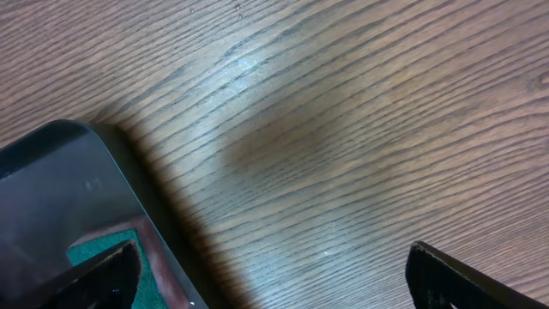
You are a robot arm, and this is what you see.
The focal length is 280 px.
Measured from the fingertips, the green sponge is 0.174 m away.
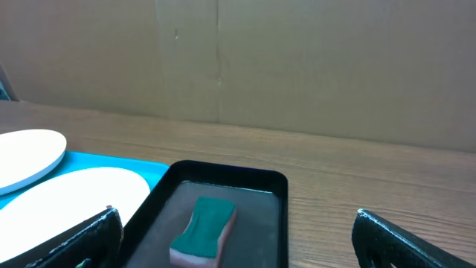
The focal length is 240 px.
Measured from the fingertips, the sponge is 0.198 m away.
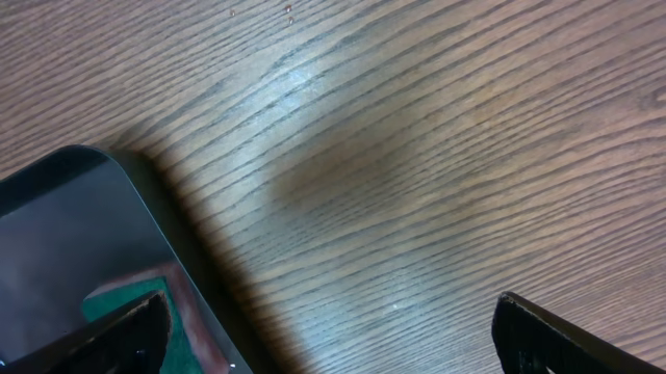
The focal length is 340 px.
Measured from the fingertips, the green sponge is 0.191 m away.
